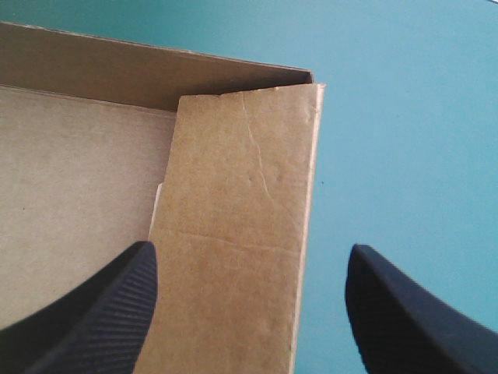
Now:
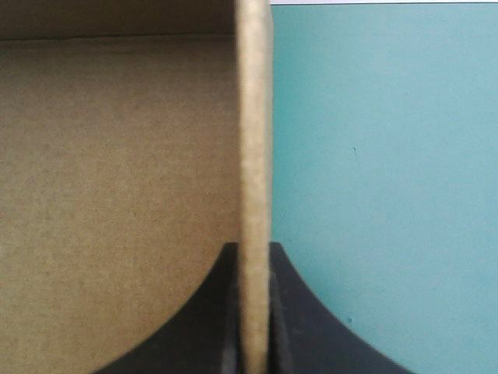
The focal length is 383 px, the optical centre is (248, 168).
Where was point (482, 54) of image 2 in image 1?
[490, 76]
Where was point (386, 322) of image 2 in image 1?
out of view
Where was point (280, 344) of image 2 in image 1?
on the gripper
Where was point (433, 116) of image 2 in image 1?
[419, 152]
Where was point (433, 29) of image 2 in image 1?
[441, 21]
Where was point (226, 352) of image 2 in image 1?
on the gripper
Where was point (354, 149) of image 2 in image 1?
[316, 180]
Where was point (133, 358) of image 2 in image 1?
on the gripper
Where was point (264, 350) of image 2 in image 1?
moved
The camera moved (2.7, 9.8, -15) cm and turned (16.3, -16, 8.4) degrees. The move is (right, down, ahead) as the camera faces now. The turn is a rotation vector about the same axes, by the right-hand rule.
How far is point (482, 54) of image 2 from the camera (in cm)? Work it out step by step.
Same point in image 1: (490, 76)
Lens distortion: small
Without the rotation = (490, 76) rotated by (-16.3, 16, -8.4) degrees = (646, 128)
Parallax in x = 646 - 482 = 164 px
Pixels from centre = 646 - 248 = 398 px
Depth = (focal length * move right - pixels from centre * move ahead) / parallax = (383 * 2.7 - 398 * (-15)) / 164 = (1034.1 - (-5970)) / 164 = 7004.1 / 164 = 42.7 cm
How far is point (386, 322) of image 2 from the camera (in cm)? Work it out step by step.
Same point in image 1: out of view, so can't triangulate
Depth ≈ 33.3 cm
